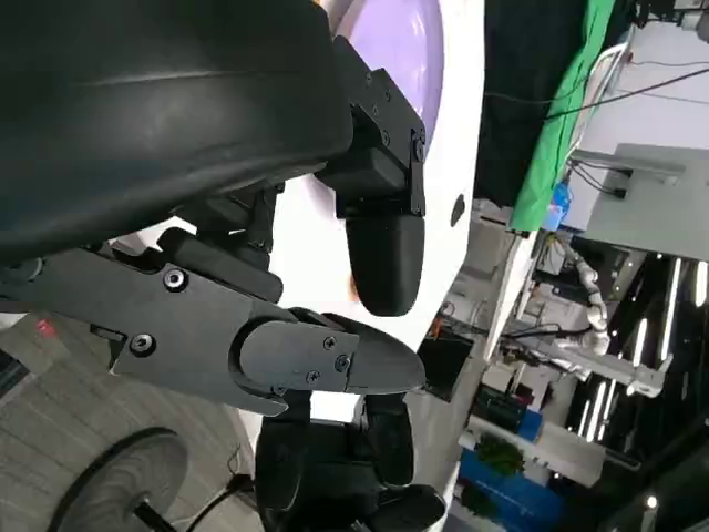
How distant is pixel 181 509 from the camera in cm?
136.4

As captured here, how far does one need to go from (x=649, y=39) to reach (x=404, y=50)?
6.041 ft

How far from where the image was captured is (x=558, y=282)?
2336mm

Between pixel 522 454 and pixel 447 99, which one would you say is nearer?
pixel 447 99

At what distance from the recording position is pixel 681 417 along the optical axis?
3499 millimetres

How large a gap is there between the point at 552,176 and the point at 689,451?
135.00 inches

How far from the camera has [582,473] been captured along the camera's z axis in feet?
13.028

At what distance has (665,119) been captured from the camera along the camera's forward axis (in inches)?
72.97

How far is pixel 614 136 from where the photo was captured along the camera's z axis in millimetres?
1994

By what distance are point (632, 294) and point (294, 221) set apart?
4.985 m

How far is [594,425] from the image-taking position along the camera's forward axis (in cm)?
416.9

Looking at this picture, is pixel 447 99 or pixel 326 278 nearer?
pixel 326 278

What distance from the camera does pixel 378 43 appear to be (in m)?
0.343

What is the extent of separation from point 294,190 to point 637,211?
139.4 centimetres

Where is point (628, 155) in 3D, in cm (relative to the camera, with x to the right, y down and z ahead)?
(92.0, -38.6, 148.3)

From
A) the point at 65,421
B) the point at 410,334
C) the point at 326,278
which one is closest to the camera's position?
the point at 326,278

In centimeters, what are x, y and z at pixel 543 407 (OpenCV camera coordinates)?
(188.4, 144.5, 447.2)

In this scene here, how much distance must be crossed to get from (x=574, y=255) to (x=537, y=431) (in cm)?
275.5

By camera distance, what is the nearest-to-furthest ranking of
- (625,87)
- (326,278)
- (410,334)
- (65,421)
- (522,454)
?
(326,278), (410,334), (65,421), (625,87), (522,454)

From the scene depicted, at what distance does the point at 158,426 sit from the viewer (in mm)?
1169

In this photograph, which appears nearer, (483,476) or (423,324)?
(423,324)

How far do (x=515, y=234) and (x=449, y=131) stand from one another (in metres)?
0.597

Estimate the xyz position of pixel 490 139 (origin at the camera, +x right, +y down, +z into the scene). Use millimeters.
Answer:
(284, -283, 953)
